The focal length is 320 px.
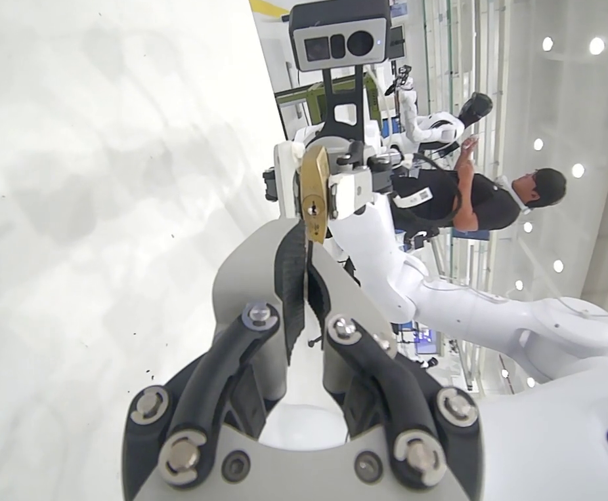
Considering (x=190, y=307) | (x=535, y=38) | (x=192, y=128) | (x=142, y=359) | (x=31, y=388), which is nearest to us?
(x=31, y=388)

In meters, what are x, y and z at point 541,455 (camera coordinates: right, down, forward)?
(0.224, 0.194, 0.278)

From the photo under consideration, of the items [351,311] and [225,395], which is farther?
[351,311]

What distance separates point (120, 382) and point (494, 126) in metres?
6.235

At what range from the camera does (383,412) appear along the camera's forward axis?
69mm

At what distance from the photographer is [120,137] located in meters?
0.261

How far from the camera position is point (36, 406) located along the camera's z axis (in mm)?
183

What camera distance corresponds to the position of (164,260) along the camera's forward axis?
0.301 m

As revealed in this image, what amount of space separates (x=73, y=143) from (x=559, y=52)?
18.810 ft

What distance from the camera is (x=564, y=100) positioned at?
155.43 inches

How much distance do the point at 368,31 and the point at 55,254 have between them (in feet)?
0.823

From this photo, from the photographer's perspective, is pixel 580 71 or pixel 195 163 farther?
pixel 580 71

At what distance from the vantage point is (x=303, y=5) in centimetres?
20.2

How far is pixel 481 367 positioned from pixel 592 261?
2.214 meters

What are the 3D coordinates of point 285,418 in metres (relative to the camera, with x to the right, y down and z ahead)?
(-0.023, 0.211, 0.393)

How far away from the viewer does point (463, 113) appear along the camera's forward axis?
2388 mm

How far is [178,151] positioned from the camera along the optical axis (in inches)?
13.04

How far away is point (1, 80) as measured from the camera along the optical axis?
17.5 cm

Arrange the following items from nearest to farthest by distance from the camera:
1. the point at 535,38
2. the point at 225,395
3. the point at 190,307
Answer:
the point at 225,395, the point at 190,307, the point at 535,38

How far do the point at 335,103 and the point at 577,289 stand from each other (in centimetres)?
567.0

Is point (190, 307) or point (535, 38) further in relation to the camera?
point (535, 38)

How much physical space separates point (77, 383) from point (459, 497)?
24.5 cm

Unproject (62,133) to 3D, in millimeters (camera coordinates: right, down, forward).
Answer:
(-168, -81, 213)
